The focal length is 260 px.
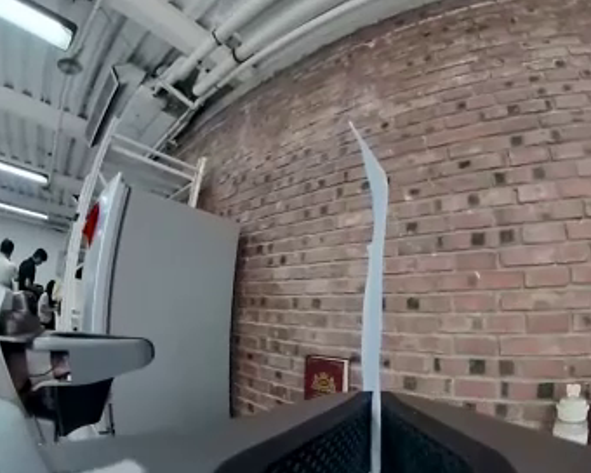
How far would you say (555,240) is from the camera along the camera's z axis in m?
0.440

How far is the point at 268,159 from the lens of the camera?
1354mm

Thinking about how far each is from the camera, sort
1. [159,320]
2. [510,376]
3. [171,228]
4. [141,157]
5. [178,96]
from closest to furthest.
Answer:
[510,376], [159,320], [171,228], [141,157], [178,96]

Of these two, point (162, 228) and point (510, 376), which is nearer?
point (510, 376)

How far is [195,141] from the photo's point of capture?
2212 mm

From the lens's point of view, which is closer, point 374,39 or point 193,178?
point 374,39

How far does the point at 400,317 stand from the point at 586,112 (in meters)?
0.843

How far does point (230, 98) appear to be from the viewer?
6.472 ft

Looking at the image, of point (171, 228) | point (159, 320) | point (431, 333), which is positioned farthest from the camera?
point (171, 228)

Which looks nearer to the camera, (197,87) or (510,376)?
(510,376)

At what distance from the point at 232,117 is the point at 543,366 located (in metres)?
2.106

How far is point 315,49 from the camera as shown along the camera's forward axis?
1397 millimetres

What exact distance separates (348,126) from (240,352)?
1084 mm

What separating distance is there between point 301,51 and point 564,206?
63.06 inches

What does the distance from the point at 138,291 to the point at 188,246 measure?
253 millimetres

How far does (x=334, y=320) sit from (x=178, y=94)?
6.445 ft

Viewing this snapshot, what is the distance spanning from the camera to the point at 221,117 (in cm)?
197.2

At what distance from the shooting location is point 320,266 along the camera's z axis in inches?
37.27

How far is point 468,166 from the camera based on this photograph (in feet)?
2.133

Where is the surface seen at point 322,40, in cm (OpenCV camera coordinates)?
(9.0, -112.6, 136.0)

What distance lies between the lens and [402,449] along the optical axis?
0.234 ft

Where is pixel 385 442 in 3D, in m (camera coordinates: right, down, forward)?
(0.031, 0.084, 0.084)

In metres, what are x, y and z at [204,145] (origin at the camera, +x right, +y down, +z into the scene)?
(-0.713, -0.691, 2.040)
